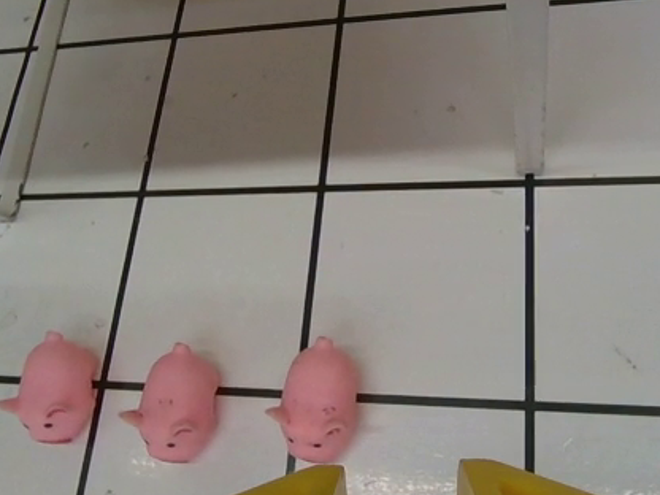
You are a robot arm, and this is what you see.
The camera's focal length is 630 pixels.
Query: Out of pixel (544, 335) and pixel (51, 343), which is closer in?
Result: pixel (544, 335)
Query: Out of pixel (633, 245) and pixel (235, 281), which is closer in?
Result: pixel (633, 245)
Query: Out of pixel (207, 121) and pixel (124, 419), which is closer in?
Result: pixel (124, 419)
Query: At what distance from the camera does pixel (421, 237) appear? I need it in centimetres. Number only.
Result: 28.8
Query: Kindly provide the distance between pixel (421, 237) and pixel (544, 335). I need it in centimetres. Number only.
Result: 7.1
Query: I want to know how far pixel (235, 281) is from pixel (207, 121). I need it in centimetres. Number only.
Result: 9.5
